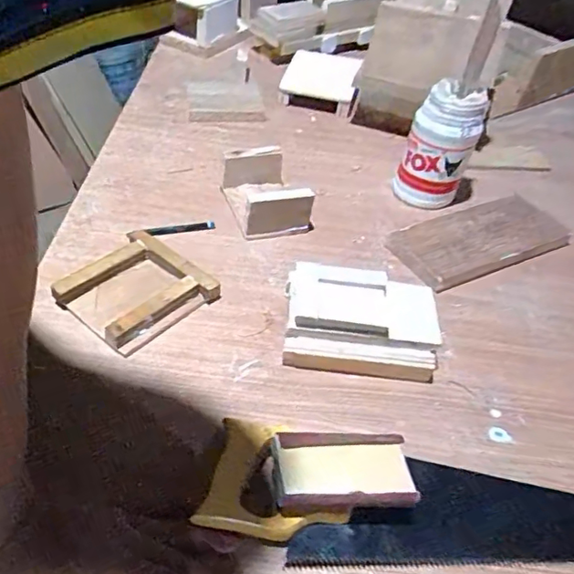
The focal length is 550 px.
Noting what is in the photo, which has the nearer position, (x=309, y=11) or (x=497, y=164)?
(x=497, y=164)

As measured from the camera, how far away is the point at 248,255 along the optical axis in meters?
0.638

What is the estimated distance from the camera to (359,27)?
1013 millimetres

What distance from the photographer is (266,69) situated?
3.127 feet

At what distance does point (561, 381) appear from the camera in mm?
557

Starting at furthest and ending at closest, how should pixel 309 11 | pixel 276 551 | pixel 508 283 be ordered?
pixel 309 11
pixel 508 283
pixel 276 551

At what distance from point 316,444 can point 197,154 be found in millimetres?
493

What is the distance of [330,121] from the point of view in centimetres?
88.3

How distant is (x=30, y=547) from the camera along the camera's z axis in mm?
321

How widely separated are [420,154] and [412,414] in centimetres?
33.2

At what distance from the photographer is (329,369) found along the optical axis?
1.721 ft

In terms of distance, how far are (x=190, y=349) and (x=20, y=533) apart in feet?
0.782

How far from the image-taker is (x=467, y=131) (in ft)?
2.231

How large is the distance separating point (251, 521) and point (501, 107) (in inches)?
31.38

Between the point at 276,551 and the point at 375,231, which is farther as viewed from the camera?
the point at 375,231

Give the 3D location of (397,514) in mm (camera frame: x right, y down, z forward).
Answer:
(82, 171, 408)

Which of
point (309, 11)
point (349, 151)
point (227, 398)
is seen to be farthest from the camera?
point (309, 11)

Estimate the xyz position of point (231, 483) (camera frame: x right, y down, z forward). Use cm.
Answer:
(-4.2, 14.7, 39.7)

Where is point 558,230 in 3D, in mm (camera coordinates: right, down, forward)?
(309, -60, 698)

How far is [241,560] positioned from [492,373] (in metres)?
0.309

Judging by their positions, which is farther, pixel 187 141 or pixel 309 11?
pixel 309 11

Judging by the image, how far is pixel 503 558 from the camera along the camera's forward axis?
412 mm

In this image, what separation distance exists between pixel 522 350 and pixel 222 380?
0.302 meters
